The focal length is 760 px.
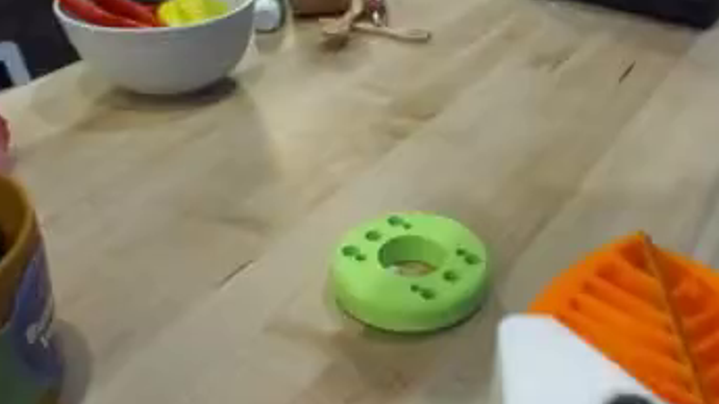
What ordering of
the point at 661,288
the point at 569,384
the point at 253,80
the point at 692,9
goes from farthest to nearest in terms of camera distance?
1. the point at 692,9
2. the point at 253,80
3. the point at 661,288
4. the point at 569,384

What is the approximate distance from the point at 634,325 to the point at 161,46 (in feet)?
1.598

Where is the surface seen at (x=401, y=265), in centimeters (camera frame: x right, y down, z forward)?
(2.5, 3.7, 44.2)

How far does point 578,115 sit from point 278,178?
245 millimetres

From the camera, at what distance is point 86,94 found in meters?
0.650

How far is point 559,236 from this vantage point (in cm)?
46.4

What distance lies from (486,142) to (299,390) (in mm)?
265

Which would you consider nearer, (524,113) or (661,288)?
(661,288)

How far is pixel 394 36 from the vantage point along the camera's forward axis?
73.1 centimetres

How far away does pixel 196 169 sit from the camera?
1.798 ft

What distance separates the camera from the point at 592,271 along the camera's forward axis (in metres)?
0.168

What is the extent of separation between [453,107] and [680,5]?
0.976ft

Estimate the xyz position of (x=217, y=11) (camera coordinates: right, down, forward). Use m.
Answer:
(-0.113, -0.156, 0.648)

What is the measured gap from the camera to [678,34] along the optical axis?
72.7 centimetres

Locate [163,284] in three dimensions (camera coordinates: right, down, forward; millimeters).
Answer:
(-109, 47, 446)

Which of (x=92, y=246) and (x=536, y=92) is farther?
(x=536, y=92)

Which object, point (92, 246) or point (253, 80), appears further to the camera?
point (253, 80)

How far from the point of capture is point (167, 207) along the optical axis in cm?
51.0

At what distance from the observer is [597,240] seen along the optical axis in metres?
0.458

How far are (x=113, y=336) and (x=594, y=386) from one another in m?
0.329

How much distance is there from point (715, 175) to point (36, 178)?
1.543 feet

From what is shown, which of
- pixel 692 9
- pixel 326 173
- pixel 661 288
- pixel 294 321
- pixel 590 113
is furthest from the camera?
pixel 692 9

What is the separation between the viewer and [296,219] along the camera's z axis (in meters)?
0.492
